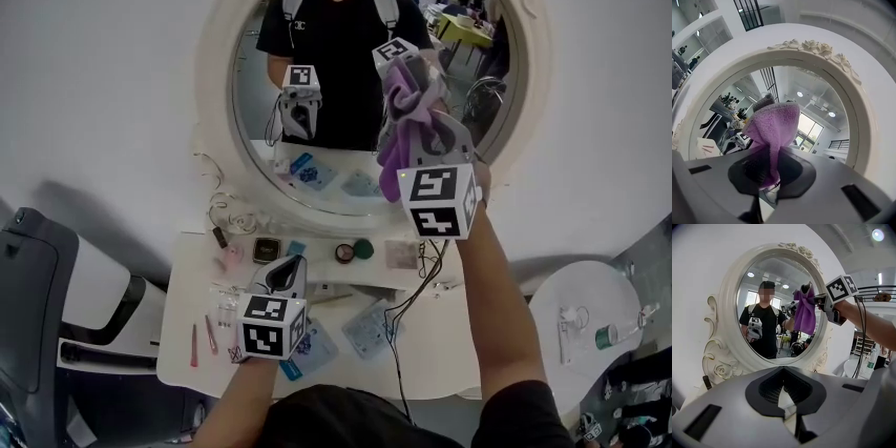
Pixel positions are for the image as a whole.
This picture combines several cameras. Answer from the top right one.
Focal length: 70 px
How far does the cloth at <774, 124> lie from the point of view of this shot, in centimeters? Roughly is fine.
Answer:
~9 centimeters.
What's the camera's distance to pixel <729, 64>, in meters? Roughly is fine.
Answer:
~0.18 meters.
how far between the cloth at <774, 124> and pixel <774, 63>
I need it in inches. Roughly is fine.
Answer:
~10 inches.
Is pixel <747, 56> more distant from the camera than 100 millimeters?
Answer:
Yes.
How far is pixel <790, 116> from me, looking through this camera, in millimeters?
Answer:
~100 millimeters.
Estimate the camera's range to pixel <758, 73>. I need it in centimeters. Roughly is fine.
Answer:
~263 centimeters.
